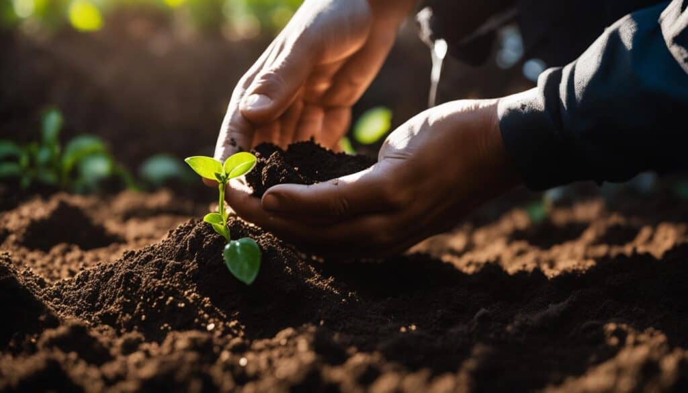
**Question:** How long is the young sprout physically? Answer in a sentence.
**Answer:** Physically, the young sprout is about 3.0 in in length.

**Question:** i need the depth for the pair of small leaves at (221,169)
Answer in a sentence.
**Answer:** The z-distance from the camera to the pair of small leaves at (221,169) is 21.0 in.

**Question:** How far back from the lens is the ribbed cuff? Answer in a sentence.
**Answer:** The ribbed cuff is at a depth of 20.8 in.

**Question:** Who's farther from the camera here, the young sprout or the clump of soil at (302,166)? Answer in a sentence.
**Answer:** Checking the young sprout against the clump of soil at (302,166), the farther from the camera turns out to be the clump of soil.

